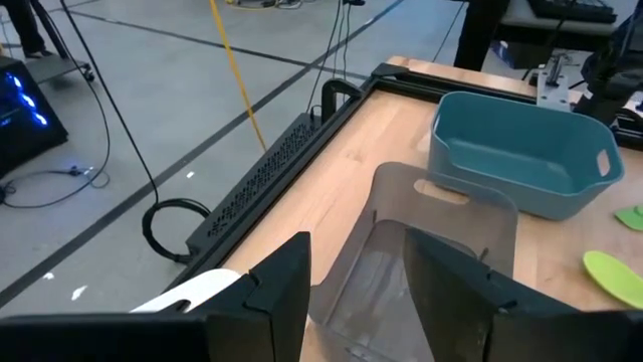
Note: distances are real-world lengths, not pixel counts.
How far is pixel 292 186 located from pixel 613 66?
0.474 m

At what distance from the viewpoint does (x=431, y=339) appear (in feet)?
0.280

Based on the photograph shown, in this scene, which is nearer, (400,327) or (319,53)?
(400,327)

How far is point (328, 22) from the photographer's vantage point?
350.4 centimetres

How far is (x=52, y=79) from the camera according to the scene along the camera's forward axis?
244.2cm

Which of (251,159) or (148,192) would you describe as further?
(251,159)

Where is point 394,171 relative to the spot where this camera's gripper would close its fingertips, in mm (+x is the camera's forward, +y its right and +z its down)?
(242, 66, -33)

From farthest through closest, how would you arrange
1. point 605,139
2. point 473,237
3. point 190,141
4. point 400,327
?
point 190,141, point 605,139, point 473,237, point 400,327

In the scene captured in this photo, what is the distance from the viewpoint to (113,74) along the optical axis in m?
2.514

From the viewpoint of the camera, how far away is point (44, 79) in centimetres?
217.9

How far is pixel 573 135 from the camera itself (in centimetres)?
44.2

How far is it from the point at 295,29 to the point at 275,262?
364.7cm

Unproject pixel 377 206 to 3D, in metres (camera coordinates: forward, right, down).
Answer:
(0.378, 0.061, 0.026)

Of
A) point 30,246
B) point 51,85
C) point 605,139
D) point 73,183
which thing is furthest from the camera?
point 51,85

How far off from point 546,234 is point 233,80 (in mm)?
2445

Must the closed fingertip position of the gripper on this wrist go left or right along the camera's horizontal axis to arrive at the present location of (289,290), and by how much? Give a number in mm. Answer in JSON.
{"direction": "left", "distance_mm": 18}

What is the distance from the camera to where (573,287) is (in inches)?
13.01

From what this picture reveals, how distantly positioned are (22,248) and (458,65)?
70.39 inches

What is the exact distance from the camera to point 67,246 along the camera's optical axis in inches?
53.05

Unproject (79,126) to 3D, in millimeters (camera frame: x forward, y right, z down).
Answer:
(2000, -1519, -362)

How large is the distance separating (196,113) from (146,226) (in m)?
1.144

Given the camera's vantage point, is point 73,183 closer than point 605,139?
No

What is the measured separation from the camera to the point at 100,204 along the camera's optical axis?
152.1 cm

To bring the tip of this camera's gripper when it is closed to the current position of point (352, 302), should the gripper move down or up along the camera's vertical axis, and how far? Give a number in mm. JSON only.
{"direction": "down", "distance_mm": 97}

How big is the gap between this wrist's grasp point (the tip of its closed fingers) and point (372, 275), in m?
0.248

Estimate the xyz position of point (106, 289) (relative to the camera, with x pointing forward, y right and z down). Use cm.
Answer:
(120.9, -81.6, 39.2)

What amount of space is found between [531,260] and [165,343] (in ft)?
1.336
